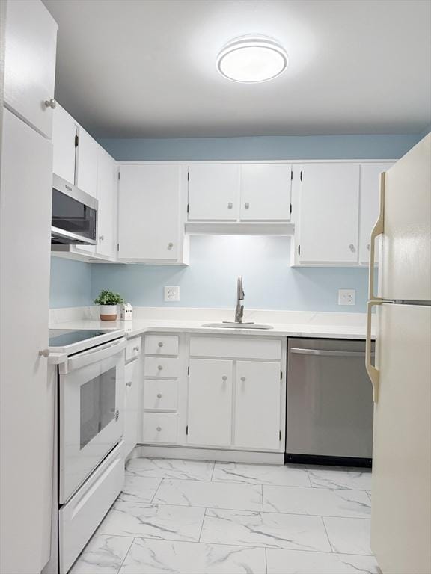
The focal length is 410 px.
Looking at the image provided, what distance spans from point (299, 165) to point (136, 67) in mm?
1312

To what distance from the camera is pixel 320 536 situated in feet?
6.40

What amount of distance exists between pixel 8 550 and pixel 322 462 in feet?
6.76

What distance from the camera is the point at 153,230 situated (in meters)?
3.14

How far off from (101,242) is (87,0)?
1.43 metres

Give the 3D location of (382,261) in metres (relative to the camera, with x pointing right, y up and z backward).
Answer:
(0.69, 0.11, -1.69)

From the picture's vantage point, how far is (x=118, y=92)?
2.70 metres

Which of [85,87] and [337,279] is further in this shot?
[337,279]

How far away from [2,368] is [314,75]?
227cm

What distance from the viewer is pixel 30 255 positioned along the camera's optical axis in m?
1.35

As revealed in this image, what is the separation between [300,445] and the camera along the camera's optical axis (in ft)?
8.96

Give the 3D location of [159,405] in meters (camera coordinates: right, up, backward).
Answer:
(-0.39, -0.82, -2.84)

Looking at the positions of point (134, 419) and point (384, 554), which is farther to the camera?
point (134, 419)

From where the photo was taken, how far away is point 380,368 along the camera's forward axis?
1693mm

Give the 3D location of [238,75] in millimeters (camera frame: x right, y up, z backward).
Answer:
(126, 1172, -2275)

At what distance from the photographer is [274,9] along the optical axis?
6.15 ft

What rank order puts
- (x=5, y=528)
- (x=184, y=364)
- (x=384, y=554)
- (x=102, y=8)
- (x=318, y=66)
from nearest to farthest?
1. (x=5, y=528)
2. (x=384, y=554)
3. (x=102, y=8)
4. (x=318, y=66)
5. (x=184, y=364)

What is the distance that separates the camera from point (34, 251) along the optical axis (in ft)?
4.51

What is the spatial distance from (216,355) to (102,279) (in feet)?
4.17

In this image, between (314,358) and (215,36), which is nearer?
(215,36)

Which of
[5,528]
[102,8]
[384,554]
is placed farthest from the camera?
[102,8]

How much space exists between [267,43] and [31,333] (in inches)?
69.5

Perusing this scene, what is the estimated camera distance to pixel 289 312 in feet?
10.9
